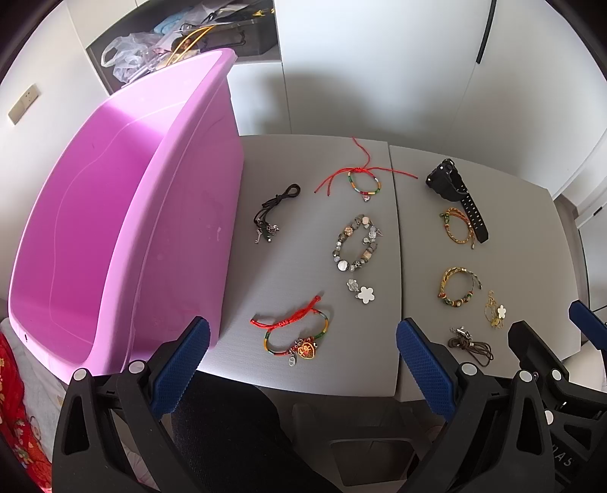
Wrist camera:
the flower charm near [364, 292] depth beyond the pink bin near [125, 228]	16.7 cm.
the grey table near [304, 152] depth beyond pixel [277, 374]	12.1 cm.
pixel [459, 96] depth beyond pixel [472, 224]	11.2 cm.
pixel [356, 137] depth beyond pixel [262, 321]	42.4 cm.
camera-to-pixel [440, 143] distance	56.4 cm.
pixel [272, 321] camera depth	25.2 cm.
